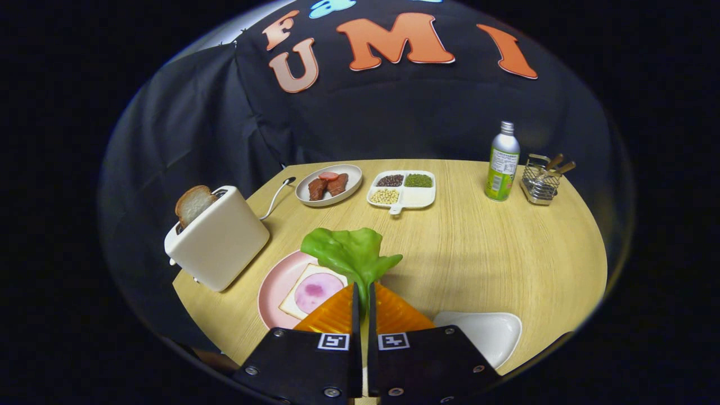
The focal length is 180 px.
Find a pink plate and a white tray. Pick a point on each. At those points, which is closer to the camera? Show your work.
Pink plate: pixel (283, 274), depth ≈ 27.7 cm
White tray: pixel (416, 197), depth ≈ 38.8 cm
Comparison: 27.7 < 38.8
Closer to the camera: pink plate
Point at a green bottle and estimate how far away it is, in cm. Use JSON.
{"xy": [506, 147], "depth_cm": 24.3}
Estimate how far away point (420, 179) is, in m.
0.442
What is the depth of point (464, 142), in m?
0.523
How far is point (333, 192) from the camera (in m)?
0.475
